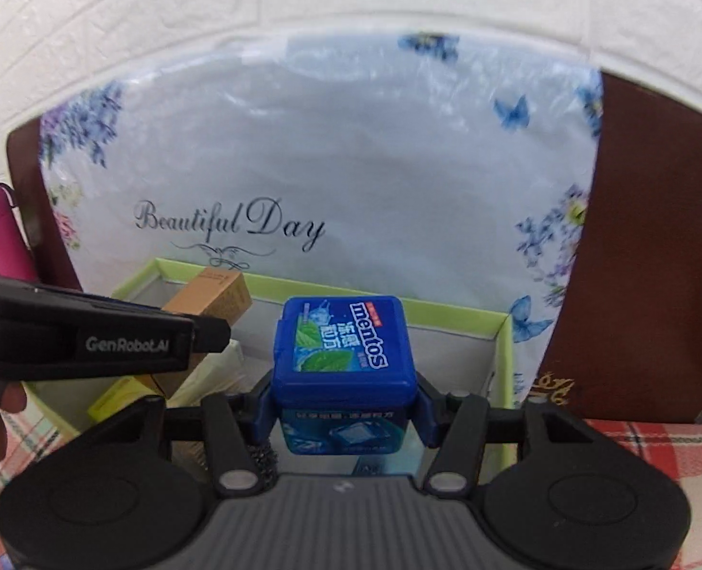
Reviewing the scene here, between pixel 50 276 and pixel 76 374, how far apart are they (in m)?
0.48

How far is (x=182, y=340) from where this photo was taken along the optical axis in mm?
110

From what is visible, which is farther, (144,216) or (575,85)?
(144,216)

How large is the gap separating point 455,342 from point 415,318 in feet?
0.10

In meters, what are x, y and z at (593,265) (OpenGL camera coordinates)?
(0.146, 0.012, -0.178)

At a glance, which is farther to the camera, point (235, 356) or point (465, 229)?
point (235, 356)

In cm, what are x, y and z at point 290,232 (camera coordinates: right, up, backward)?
(-3.8, 3.4, -22.5)

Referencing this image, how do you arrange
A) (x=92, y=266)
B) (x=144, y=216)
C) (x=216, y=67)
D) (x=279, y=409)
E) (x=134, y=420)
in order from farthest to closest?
(x=92, y=266) > (x=144, y=216) > (x=216, y=67) > (x=279, y=409) > (x=134, y=420)

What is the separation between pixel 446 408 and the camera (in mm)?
97

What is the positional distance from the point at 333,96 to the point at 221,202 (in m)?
0.11

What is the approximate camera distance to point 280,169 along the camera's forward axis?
20.5 cm

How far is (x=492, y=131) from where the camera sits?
16.1 centimetres

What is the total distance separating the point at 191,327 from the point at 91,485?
0.07 m

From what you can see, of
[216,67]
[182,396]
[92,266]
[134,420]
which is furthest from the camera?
[92,266]

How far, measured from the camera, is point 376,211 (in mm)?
203

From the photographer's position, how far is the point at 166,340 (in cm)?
10.3

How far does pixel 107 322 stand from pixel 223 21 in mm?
217

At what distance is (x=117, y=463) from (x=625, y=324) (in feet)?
0.88

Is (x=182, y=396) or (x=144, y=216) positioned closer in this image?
(x=182, y=396)

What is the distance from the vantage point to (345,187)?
20.0 cm

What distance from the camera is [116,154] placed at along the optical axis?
231 millimetres

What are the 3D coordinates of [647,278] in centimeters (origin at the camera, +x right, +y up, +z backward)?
(18.9, 0.5, -16.8)

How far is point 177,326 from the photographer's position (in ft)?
0.35
